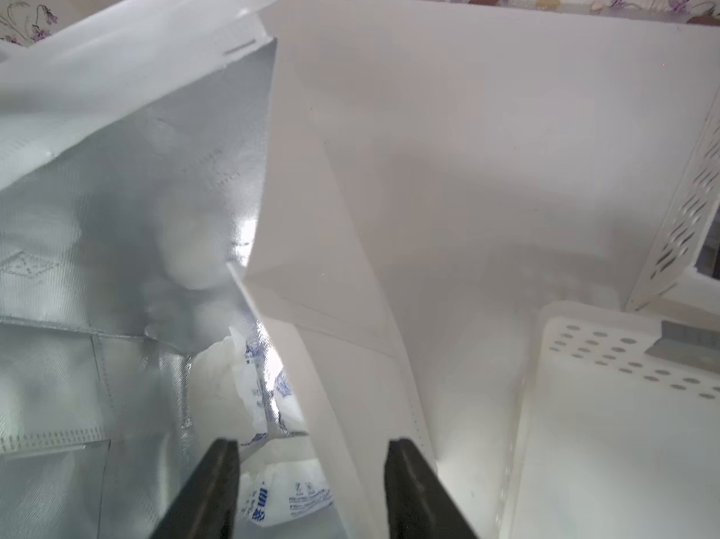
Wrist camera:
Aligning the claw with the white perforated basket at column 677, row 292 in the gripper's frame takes 235mm to the right and 50mm down.
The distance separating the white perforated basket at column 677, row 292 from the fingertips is 279mm.
